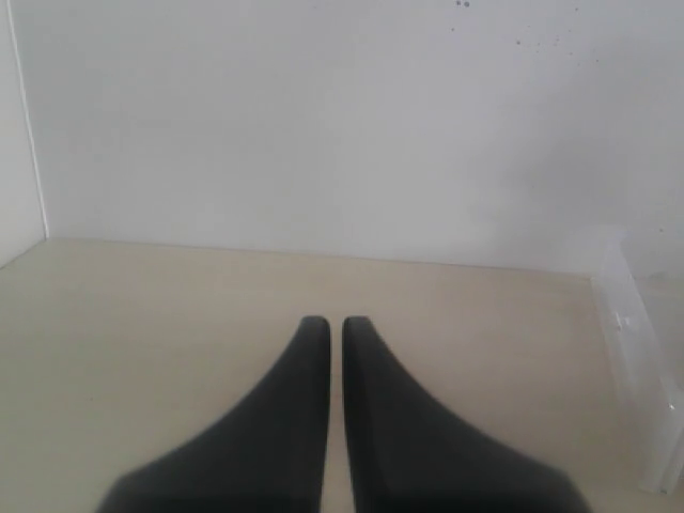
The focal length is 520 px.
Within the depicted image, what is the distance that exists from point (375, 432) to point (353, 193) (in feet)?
1.839

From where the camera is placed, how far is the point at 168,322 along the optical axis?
1.744 ft

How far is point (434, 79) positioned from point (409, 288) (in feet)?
0.763

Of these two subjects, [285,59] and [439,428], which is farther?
[285,59]

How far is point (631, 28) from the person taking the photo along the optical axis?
1.727ft

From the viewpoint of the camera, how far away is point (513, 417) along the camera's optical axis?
42.2 cm

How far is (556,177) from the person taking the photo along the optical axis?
1.944 feet

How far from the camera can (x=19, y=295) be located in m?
0.574

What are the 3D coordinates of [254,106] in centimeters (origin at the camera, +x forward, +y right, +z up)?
(59.6, -9.6, 14.3)

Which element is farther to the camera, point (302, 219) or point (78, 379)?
point (302, 219)

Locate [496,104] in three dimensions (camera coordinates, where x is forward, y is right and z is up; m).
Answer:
(0.567, 0.168, 0.138)

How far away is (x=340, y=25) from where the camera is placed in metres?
0.553

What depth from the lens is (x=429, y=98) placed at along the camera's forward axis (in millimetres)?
572

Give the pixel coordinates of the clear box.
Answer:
(633,354)

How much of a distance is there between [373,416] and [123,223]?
26.61 inches

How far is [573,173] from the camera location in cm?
58.8

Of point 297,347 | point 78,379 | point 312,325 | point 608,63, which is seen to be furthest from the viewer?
point 608,63

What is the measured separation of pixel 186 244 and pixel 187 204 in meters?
0.057
